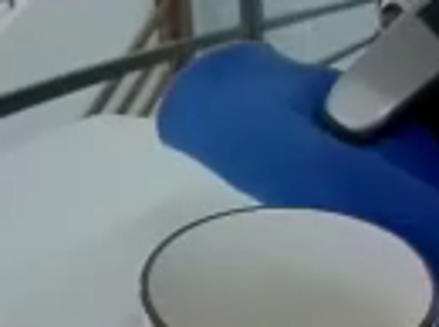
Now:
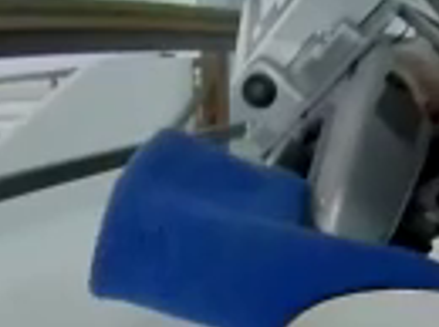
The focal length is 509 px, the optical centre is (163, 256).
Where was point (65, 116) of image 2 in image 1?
[27, 37]
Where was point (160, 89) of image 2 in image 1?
[124, 5]
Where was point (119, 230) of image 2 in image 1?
moved
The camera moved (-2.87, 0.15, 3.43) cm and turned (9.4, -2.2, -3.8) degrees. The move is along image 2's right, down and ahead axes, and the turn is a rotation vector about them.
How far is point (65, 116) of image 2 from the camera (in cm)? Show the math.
Match in image 1: (27, 37)
Lens distortion: too large to triangulate
Depth: about 254.4 cm
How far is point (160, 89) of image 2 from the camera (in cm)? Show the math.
Match in image 1: (124, 5)
Lens distortion: too large to triangulate
Depth: about 308.3 cm
